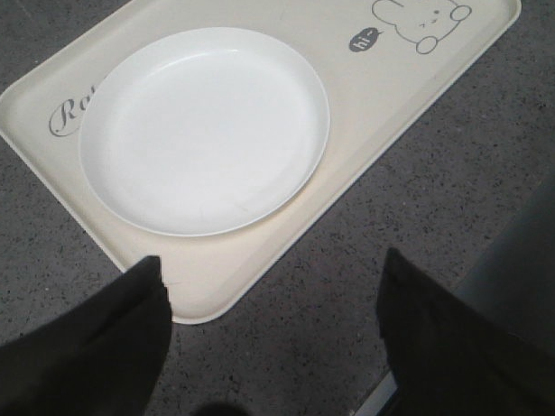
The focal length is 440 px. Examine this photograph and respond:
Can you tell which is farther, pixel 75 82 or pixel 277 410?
pixel 75 82

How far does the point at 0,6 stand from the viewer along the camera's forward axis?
434 mm

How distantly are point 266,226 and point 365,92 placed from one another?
0.135m

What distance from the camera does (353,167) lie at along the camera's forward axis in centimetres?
31.9

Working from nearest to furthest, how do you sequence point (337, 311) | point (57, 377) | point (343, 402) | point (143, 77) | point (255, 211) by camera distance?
1. point (57, 377)
2. point (343, 402)
3. point (337, 311)
4. point (255, 211)
5. point (143, 77)

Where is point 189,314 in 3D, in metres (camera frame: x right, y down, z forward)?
(-0.056, 0.067, 0.283)

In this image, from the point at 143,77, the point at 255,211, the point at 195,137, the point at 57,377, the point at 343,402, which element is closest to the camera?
the point at 57,377

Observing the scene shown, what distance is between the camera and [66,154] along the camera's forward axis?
13.60 inches

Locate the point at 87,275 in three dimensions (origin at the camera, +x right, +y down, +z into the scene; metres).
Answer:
(-0.128, 0.046, 0.304)

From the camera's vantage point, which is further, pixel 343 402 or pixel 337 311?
pixel 337 311

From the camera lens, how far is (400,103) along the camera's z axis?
339 millimetres

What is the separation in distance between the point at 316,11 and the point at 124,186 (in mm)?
225

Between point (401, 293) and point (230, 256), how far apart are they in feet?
0.674

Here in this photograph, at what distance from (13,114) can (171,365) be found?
0.249 m

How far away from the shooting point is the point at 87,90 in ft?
1.220

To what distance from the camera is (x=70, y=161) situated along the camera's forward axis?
34.2 cm

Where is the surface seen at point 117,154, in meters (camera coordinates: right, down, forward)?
(-0.123, -0.041, 0.340)

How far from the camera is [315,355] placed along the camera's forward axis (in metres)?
0.267

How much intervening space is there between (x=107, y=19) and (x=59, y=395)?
398mm

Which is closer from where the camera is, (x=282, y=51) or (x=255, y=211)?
(x=255, y=211)

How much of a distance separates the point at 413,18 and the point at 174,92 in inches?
8.36

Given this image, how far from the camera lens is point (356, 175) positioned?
30.4cm

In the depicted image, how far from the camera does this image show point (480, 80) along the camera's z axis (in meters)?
0.341
